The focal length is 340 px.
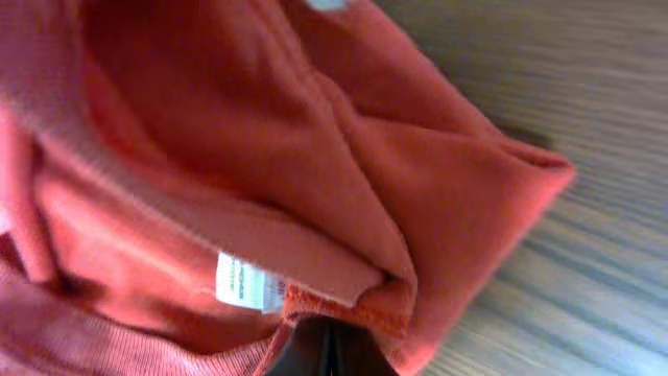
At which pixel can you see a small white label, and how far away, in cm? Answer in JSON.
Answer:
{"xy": [242, 282], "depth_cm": 10.1}

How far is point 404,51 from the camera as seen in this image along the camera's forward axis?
9.5 centimetres

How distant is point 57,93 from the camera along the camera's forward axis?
10.8cm

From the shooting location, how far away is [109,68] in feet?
0.363

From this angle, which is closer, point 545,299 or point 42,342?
point 545,299

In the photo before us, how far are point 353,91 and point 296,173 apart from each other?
0.030m

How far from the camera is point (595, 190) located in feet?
0.277

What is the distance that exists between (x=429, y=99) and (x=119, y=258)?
0.399 feet

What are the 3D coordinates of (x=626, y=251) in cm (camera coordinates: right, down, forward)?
(7.3, 1.6, 8.3)

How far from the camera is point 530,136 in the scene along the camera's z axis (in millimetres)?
90

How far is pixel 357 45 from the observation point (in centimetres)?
9.8

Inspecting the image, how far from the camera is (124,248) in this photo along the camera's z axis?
0.121 m

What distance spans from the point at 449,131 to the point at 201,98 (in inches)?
2.95

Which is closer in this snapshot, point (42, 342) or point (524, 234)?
point (524, 234)

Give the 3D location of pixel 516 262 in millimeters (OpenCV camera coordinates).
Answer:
(51, 21, 94)

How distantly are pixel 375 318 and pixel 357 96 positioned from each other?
62 millimetres

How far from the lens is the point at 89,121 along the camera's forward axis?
0.360ft
